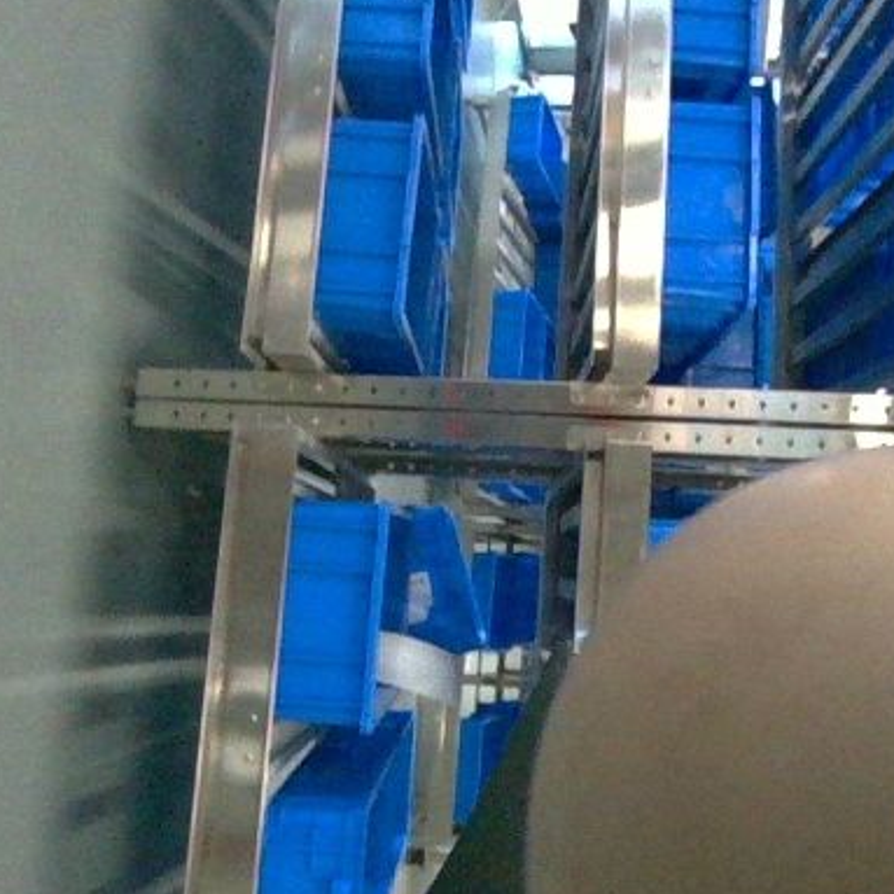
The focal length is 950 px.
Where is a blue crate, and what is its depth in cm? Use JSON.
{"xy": [346, 561], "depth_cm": 142.7}
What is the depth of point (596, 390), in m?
1.530
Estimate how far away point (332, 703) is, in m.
1.398
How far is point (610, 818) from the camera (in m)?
0.073
